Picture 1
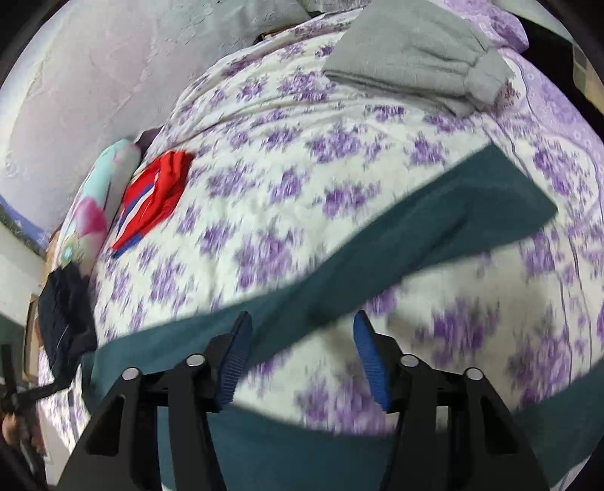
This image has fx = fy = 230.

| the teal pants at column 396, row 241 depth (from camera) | 17.1 centimeters |
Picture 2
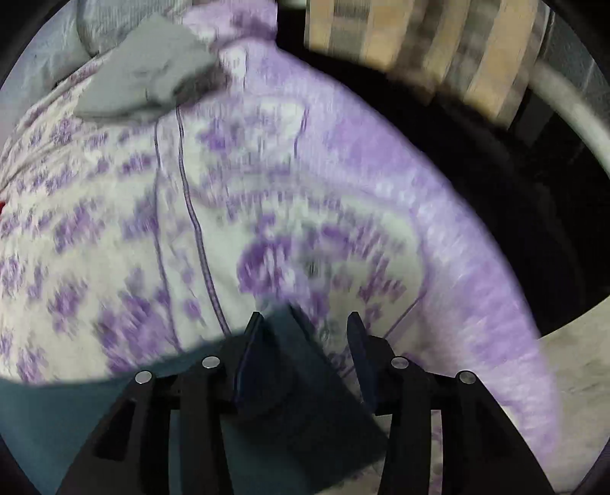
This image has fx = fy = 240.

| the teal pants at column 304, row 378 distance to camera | 11.0 centimeters |
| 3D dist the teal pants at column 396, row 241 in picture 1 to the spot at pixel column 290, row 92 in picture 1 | 30.1 centimeters |
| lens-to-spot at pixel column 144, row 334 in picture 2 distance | 11.6 centimeters |
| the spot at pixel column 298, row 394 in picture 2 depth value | 10.5 centimeters |
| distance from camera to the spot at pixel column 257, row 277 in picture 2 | 13.9 centimeters |
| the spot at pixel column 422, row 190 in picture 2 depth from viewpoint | 17.8 centimeters |
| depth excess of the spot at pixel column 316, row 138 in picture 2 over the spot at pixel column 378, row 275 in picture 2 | 6.7 centimeters |
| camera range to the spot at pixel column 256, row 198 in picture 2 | 16.8 centimeters |
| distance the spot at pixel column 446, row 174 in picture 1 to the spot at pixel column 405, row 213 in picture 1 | 6.7 centimeters |
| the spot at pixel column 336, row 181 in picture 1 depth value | 23.2 centimeters |
